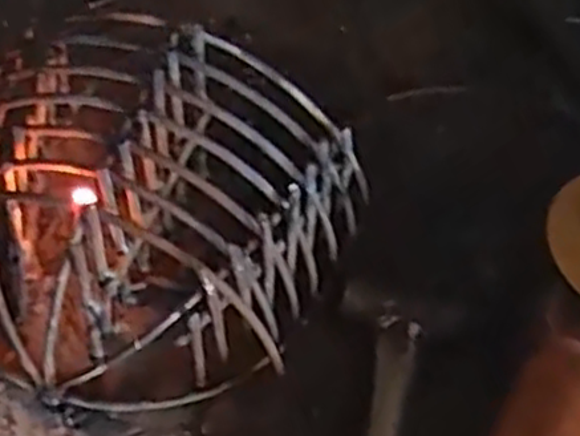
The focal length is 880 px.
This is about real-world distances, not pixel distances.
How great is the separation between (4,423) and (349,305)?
7.54 inches

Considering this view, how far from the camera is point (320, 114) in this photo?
48.5cm

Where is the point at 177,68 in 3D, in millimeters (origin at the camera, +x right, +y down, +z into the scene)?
(-58, -77, 453)

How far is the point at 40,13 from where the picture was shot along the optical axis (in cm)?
63.1

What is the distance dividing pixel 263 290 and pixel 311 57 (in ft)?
0.74

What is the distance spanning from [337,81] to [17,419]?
1.031 feet

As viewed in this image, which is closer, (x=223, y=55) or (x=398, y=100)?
(x=223, y=55)

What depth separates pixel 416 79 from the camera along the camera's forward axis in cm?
61.5

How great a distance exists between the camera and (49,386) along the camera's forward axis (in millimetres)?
455

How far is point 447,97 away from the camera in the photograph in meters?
0.62

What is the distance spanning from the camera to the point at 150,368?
0.48 m

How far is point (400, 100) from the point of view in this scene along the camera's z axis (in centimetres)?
60.6

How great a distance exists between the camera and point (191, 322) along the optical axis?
430 mm

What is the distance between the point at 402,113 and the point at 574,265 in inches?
7.78

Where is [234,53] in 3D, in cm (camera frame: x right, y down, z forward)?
(-3.0, -8.8, 47.4)

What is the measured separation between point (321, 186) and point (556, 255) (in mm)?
128

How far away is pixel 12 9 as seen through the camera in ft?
2.02

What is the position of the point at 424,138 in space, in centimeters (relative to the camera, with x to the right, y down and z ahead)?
(9.2, -5.4, 60.4)

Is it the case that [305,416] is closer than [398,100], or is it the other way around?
[305,416]

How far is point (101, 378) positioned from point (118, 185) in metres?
0.11
